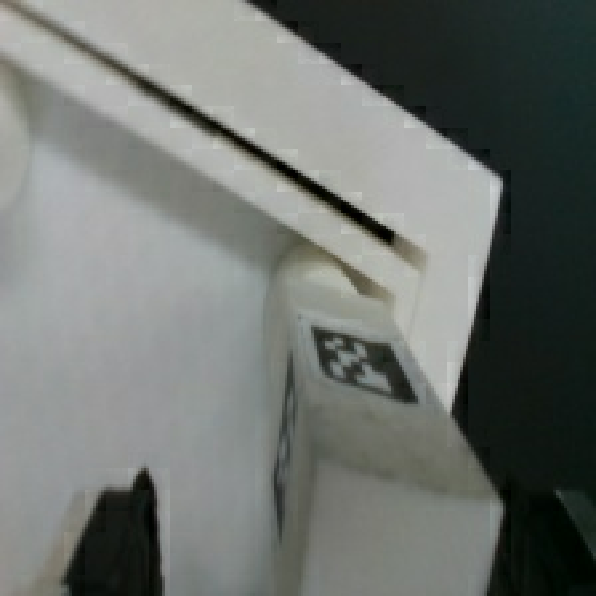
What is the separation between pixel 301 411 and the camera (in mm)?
78

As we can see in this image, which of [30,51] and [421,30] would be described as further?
[421,30]

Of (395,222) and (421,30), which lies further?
(421,30)

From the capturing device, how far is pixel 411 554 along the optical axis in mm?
67

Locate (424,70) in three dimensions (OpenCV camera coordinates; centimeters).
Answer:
(4.4, -4.6, 15.4)

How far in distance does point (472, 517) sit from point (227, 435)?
107 mm

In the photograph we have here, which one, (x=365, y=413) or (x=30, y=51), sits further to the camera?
(x=30, y=51)

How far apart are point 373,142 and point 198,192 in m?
0.060

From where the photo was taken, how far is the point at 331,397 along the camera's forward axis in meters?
0.078

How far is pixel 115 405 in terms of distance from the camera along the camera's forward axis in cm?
14.9

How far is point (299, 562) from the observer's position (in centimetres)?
6.8

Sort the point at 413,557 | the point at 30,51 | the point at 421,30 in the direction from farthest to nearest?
the point at 421,30, the point at 30,51, the point at 413,557

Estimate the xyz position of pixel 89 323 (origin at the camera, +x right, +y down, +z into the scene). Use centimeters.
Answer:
(-7.3, 0.6, 14.4)

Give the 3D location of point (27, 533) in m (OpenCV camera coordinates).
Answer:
(-0.098, 0.048, 0.150)

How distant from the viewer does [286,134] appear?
120 millimetres

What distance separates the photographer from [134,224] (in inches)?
5.61

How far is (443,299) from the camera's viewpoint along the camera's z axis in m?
0.135

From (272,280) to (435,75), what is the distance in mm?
73

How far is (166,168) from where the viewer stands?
141 millimetres

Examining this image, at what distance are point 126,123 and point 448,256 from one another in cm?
9.8

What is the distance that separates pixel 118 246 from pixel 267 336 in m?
0.053

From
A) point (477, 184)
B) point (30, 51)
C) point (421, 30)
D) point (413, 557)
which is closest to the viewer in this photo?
point (413, 557)

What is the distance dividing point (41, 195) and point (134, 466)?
0.199 ft
